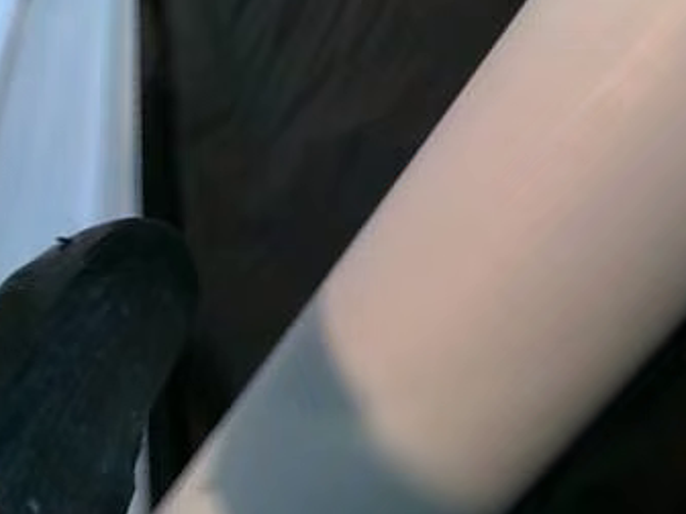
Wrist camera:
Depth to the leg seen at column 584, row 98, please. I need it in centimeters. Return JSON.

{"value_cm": 7.8}

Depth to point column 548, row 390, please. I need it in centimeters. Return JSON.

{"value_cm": 8.7}

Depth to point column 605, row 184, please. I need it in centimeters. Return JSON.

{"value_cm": 7.9}

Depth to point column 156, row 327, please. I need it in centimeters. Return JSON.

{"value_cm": 8.9}

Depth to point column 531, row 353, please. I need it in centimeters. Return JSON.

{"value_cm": 8.5}

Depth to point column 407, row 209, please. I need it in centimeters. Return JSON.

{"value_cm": 9.2}

